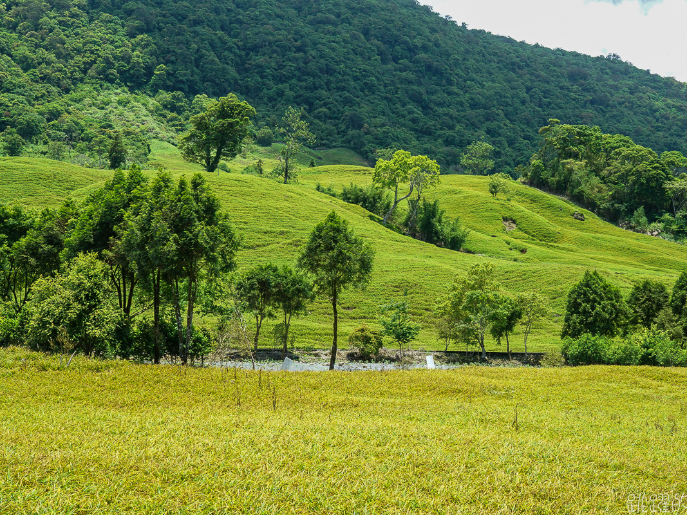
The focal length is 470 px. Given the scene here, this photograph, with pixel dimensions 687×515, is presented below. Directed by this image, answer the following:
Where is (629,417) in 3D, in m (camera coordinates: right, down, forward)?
(9.09, 5.09, 14.77)

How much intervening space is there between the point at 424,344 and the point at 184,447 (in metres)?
42.6

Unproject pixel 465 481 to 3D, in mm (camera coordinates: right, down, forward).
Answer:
(1789, 3285, 6864)

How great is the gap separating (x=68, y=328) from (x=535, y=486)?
22.0 m

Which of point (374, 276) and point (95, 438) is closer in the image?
point (95, 438)

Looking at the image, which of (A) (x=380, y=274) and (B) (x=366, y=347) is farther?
(A) (x=380, y=274)

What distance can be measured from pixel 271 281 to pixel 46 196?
4995 cm

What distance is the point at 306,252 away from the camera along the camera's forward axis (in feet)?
103

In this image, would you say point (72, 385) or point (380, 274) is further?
point (380, 274)

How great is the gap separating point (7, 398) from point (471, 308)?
36334 mm

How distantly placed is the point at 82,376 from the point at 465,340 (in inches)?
1344

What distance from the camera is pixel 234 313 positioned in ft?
120

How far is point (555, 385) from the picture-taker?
814 inches

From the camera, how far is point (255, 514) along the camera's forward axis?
18.2 ft

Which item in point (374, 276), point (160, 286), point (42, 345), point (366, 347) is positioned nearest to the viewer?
point (42, 345)

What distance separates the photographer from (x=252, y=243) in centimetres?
6655

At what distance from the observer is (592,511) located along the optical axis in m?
6.25

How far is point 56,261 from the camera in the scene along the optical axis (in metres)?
32.7

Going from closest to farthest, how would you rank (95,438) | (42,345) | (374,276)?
(95,438) < (42,345) < (374,276)

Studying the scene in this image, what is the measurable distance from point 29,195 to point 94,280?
57.9m

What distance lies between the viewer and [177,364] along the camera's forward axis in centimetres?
2327

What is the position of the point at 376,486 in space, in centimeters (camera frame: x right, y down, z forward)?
(46, 319, 653)

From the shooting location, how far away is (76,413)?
11127mm
